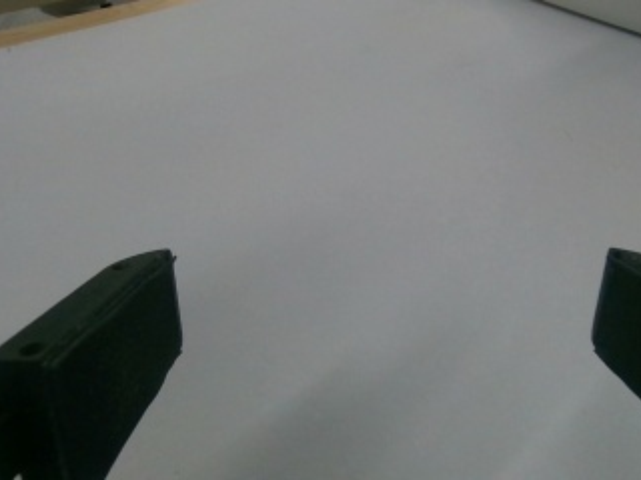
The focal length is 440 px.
Between pixel (415, 365) and pixel (11, 207), the one that lies farther from the camera is pixel (11, 207).
Pixel (499, 147) appears at a camera distance of 23.4 cm.
The distance between the lens and pixel (251, 353) is 15.4 cm.
Going straight from pixel (415, 365) to pixel (499, 147) covers 14.3 cm.
